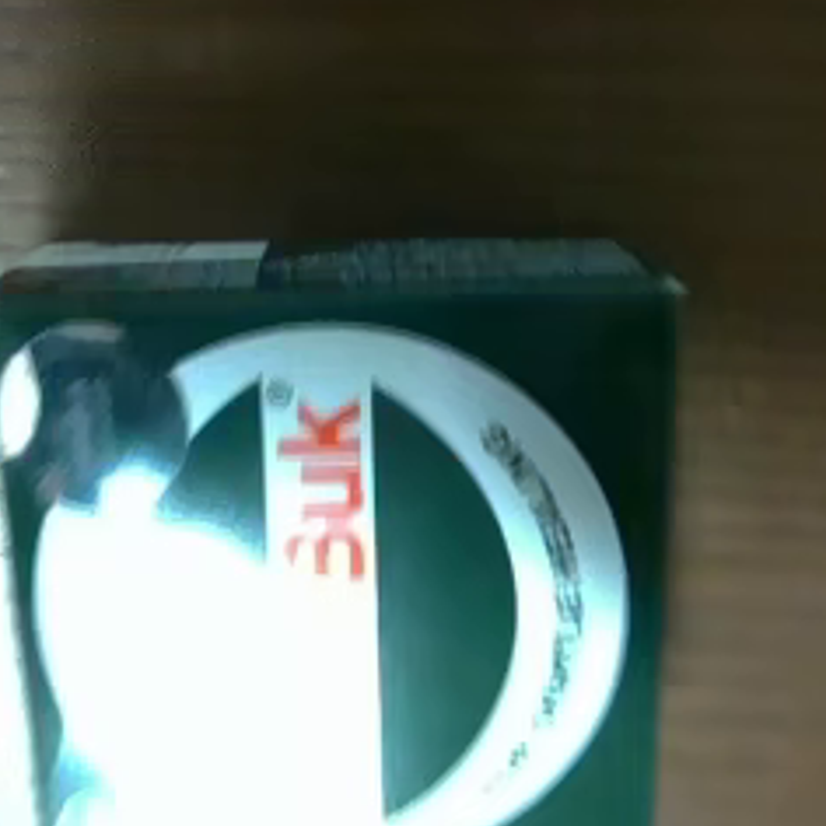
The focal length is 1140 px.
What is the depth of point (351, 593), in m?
0.10
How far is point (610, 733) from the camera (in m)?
0.10
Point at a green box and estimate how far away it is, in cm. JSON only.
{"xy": [334, 435], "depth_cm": 9.7}
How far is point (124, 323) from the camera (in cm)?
9.8
